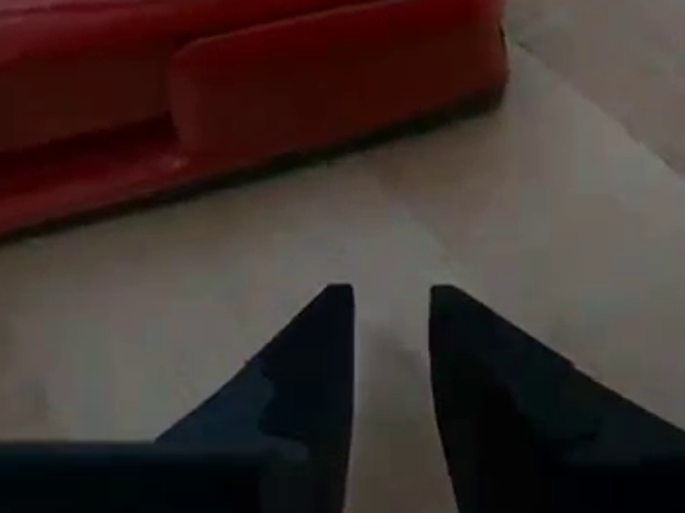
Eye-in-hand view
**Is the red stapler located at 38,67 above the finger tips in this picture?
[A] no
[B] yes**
B

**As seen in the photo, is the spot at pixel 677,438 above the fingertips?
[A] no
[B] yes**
A

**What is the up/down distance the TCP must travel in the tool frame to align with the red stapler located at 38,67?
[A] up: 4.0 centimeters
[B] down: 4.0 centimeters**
A

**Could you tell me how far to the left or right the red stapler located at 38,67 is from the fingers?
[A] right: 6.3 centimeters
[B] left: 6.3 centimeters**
B

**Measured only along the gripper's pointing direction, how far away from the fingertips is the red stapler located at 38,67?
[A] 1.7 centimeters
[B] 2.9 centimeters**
A

